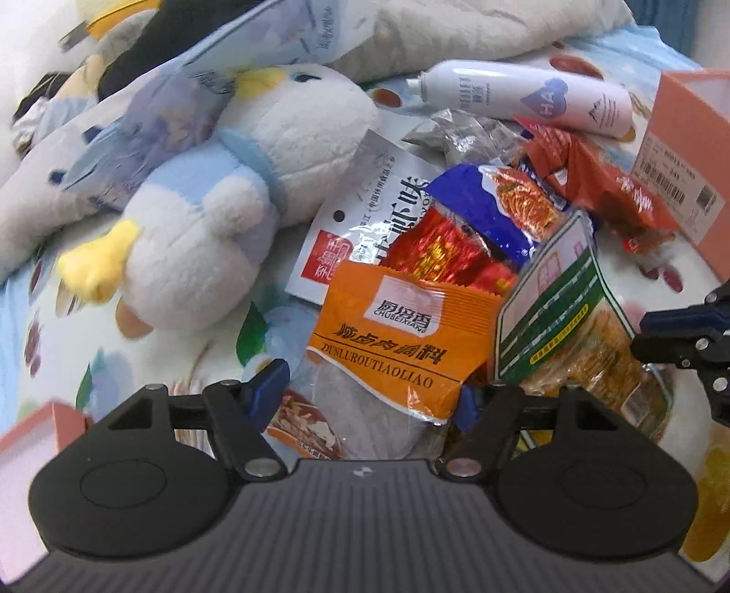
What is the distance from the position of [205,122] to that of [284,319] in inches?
5.68

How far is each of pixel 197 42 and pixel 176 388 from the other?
471 millimetres

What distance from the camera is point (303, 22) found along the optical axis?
0.178 meters

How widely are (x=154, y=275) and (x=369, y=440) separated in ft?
0.424

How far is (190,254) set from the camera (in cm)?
15.3

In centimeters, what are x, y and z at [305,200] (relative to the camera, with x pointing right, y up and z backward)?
(-3.7, 5.3, -20.6)

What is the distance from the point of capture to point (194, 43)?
1.178 ft

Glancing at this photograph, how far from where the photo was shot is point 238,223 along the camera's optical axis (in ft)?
0.533

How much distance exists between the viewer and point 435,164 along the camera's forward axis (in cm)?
26.6

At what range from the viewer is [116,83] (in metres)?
0.397

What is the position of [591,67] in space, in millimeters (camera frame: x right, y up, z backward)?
(350, 336, -354)

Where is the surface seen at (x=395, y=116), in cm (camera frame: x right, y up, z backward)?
(3.2, 17.3, -31.6)

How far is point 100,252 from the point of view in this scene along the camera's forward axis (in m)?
0.140

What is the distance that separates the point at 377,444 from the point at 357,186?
15.1cm

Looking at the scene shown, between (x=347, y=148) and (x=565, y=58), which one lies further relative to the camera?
(x=565, y=58)

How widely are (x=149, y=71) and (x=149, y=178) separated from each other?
0.359 metres

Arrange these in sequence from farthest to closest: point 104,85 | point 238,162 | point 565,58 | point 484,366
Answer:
point 104,85 > point 565,58 > point 238,162 > point 484,366

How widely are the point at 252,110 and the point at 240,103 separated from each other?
0.015 meters

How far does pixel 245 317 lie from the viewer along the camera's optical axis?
21.9 centimetres

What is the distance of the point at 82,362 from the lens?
21.7 centimetres

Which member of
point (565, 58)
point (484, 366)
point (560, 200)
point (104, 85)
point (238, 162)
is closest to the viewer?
point (484, 366)

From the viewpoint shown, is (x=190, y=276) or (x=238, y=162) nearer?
(x=190, y=276)

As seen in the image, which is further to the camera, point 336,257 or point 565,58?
point 565,58
